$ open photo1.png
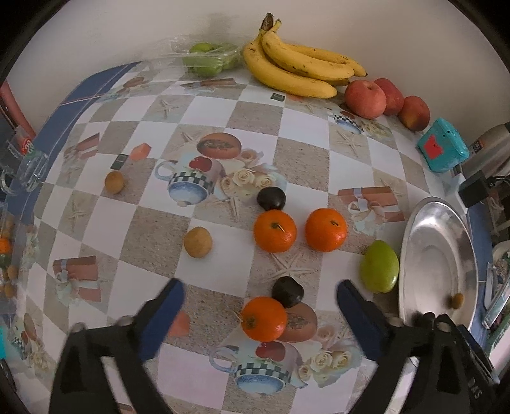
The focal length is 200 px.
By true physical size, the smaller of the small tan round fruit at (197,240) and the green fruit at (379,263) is the small tan round fruit.
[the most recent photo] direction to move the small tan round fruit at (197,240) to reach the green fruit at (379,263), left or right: right
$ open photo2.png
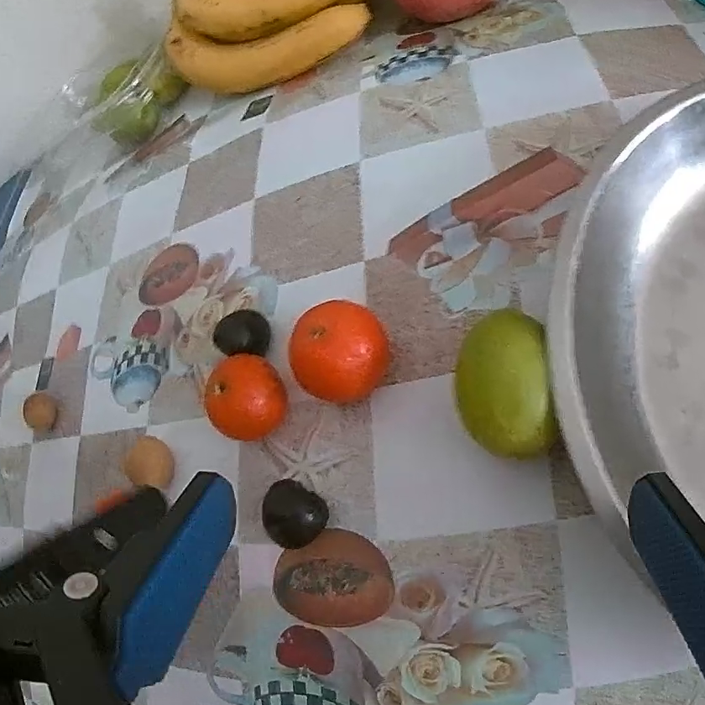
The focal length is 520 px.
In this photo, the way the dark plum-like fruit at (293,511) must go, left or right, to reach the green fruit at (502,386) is right.
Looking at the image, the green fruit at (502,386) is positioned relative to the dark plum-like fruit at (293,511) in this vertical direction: up.
